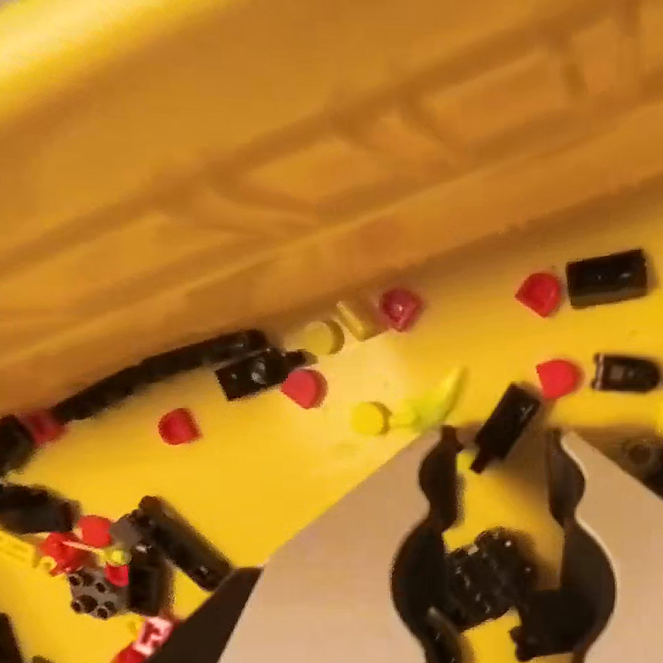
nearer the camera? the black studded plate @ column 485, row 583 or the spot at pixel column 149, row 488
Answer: The black studded plate @ column 485, row 583.
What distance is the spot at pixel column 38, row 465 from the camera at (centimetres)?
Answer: 20.3 cm.
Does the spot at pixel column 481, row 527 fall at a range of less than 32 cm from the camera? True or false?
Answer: True.
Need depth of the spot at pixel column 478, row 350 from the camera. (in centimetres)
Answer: 15.1 cm.
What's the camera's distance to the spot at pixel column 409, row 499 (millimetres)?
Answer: 106 mm.
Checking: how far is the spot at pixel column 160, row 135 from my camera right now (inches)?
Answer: 3.0 in.
